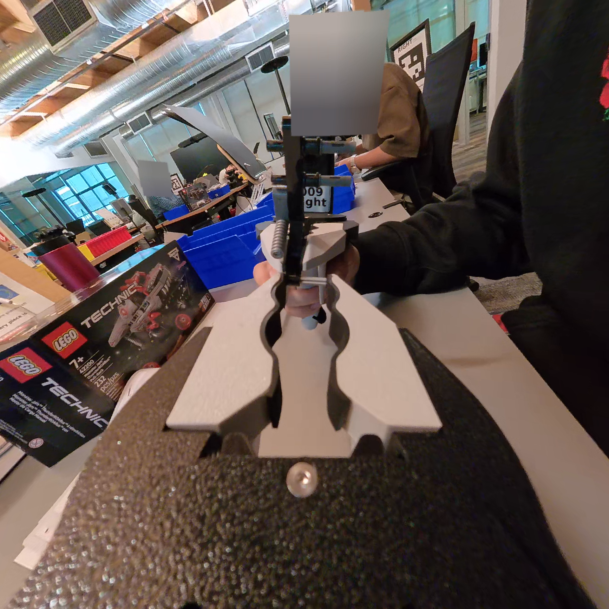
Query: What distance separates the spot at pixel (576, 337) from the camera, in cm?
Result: 20.9 cm.
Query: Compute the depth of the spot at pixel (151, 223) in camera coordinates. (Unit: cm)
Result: 343.0 cm.
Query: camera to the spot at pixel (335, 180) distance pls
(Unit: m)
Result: 0.132 m.
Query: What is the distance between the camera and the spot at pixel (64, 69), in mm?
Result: 3062 mm.
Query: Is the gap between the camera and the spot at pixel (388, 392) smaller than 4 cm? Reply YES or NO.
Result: NO.
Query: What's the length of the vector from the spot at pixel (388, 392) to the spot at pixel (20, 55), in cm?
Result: 505.8 cm.
